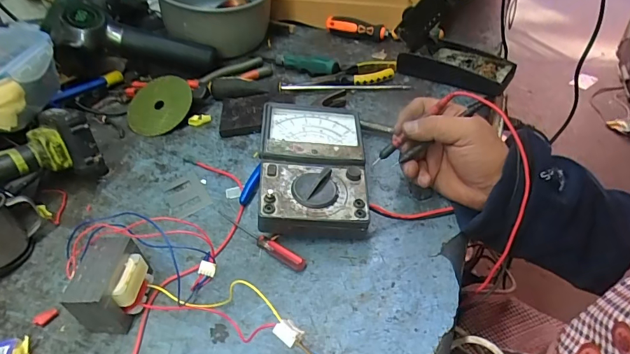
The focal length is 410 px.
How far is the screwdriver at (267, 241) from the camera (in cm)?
42.5
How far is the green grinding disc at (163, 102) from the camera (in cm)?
60.7
